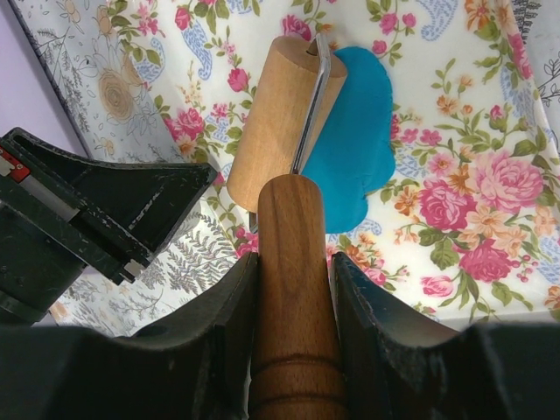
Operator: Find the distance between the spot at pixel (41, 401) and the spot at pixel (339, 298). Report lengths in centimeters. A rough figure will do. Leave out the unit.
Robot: 10
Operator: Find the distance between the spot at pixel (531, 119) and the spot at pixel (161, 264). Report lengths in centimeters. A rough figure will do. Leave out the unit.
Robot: 33
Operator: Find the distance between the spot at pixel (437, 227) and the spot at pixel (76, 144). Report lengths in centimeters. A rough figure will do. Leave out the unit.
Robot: 33
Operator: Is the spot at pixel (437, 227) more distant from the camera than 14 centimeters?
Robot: yes
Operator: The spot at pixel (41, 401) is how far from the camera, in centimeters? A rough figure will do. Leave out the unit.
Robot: 3
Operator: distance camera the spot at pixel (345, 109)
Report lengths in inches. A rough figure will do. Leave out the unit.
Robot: 8
